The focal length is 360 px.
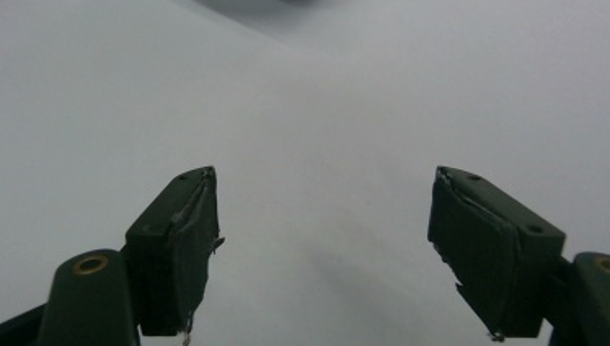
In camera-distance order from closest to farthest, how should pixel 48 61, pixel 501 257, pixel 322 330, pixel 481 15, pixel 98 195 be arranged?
pixel 501 257
pixel 322 330
pixel 98 195
pixel 48 61
pixel 481 15

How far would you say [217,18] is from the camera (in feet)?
0.751

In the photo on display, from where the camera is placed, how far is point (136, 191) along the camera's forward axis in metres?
0.167

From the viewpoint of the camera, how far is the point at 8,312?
0.139 meters

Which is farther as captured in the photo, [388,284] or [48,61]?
[48,61]

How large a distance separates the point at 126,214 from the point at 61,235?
2.9 cm

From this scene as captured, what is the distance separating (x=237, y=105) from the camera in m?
0.193

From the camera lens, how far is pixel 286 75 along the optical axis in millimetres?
205

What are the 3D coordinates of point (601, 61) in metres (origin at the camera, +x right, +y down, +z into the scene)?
(0.178, -0.067, 0.217)

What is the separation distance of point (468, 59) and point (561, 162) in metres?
0.078

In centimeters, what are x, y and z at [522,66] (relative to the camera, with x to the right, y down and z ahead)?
(13.0, -6.4, 21.4)

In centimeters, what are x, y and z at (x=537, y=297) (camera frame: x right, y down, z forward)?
(4.5, 2.4, 7.0)

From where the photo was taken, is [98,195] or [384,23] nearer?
[98,195]

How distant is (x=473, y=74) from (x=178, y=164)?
17.4cm

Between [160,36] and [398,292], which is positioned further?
[160,36]

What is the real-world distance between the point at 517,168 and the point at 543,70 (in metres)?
0.076

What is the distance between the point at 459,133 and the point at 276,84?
10.2 cm

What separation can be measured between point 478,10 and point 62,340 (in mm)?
276

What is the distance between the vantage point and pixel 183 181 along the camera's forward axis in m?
0.090

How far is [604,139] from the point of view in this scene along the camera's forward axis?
0.189 meters

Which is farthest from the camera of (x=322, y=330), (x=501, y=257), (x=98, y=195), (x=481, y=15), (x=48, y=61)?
(x=481, y=15)

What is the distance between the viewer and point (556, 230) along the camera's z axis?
0.069m

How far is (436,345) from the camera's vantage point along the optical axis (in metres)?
0.139
